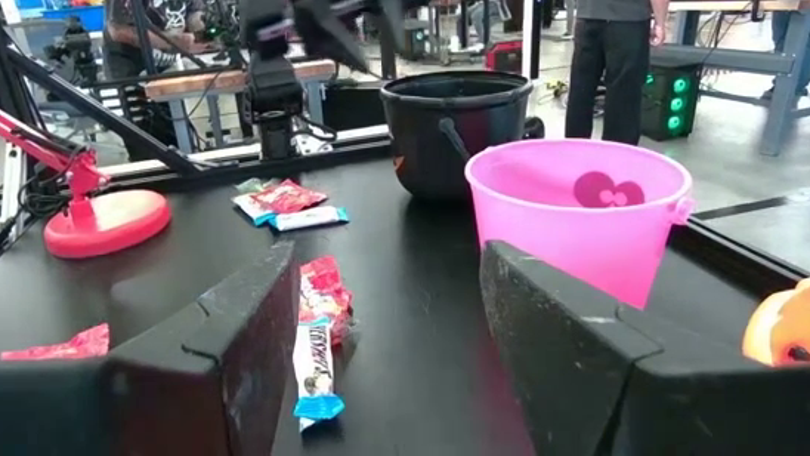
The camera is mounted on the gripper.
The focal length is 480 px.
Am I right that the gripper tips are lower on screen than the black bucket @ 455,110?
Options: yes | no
yes
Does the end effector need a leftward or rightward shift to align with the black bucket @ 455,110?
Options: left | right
right
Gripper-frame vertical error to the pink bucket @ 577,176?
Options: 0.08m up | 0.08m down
0.08m down
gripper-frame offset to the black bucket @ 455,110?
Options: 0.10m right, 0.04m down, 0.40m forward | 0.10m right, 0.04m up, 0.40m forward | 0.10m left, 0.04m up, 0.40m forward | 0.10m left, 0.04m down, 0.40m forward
0.10m right, 0.04m down, 0.40m forward
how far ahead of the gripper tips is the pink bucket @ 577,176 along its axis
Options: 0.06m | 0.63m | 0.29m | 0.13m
0.29m
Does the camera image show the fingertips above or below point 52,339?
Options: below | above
above
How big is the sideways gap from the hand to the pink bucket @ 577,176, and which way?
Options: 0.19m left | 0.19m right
0.19m right
